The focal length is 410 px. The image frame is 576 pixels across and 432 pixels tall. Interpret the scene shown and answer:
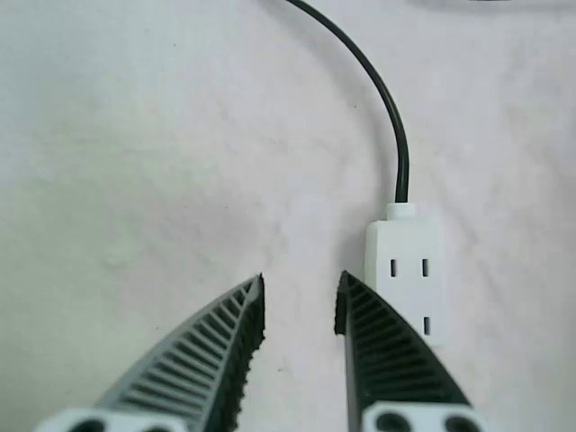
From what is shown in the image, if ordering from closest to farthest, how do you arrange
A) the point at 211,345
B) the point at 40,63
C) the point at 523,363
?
the point at 211,345
the point at 523,363
the point at 40,63

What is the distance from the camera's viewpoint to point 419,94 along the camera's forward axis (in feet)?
0.572

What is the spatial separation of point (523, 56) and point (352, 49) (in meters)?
0.072

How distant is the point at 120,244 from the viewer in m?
0.184

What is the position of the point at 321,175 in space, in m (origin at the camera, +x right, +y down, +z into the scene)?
(0.015, -0.019, 0.177)

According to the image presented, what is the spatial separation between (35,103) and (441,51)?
0.606 feet

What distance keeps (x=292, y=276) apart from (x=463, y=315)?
0.073 m

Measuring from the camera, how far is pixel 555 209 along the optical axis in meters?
0.168

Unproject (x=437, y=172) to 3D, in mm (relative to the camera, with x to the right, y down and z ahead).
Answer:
(63, -19, 172)

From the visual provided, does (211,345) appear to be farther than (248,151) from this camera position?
No

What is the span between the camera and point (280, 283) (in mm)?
177

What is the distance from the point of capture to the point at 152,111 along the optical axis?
185mm

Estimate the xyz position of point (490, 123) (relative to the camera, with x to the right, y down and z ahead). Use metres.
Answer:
(0.085, -0.039, 0.171)

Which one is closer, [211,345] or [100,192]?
[211,345]

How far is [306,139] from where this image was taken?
178 millimetres

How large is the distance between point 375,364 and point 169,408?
1.76 inches

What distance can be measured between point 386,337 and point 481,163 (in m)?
0.104

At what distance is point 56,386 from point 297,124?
0.526ft

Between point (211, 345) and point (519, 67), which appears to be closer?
point (211, 345)

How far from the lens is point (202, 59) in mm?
183

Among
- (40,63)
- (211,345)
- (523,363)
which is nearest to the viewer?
(211,345)

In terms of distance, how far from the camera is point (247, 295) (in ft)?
0.386

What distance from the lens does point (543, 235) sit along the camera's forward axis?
16.8 cm
